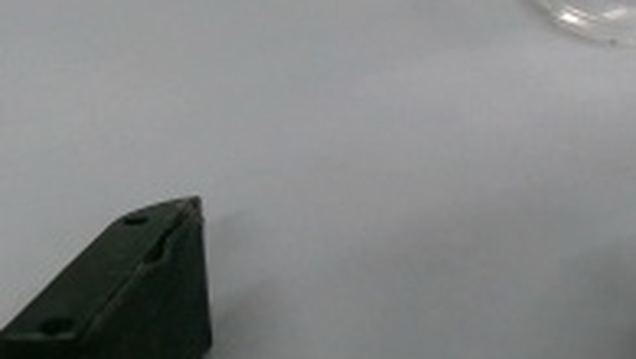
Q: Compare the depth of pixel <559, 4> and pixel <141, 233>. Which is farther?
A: pixel <559, 4>
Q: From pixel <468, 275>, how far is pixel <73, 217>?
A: 65 millimeters
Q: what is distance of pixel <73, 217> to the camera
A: 121 millimeters
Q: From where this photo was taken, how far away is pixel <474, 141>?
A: 122 millimeters
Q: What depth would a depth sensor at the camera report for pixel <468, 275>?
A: 109 millimeters
